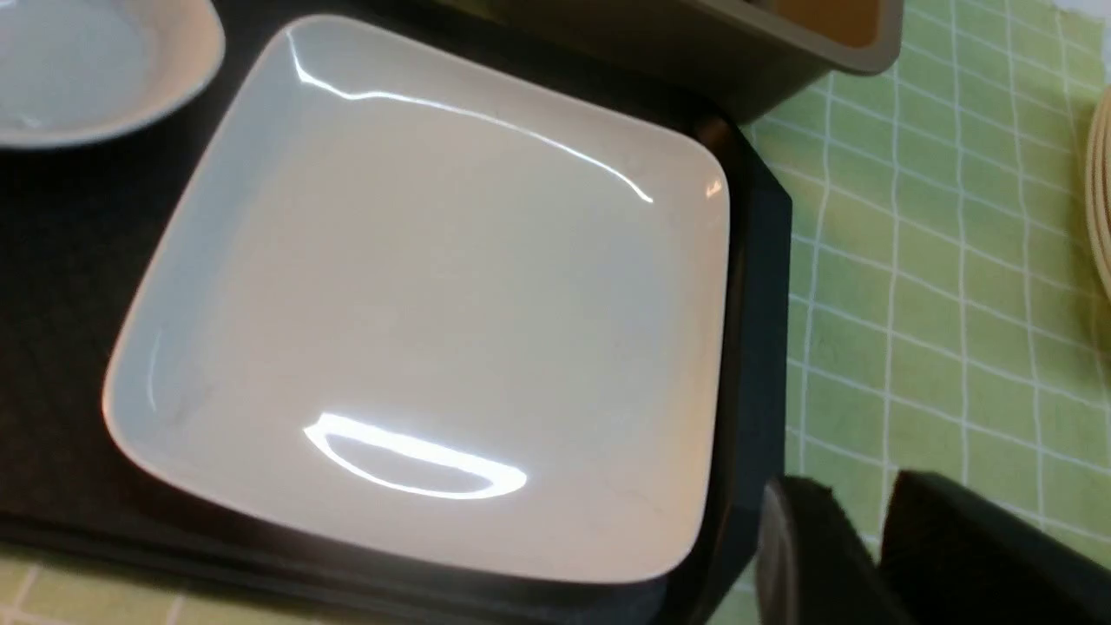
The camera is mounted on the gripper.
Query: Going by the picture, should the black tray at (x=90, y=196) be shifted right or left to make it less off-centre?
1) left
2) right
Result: 2) right
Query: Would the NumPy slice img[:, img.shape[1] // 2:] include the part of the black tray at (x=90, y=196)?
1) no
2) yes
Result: 1) no
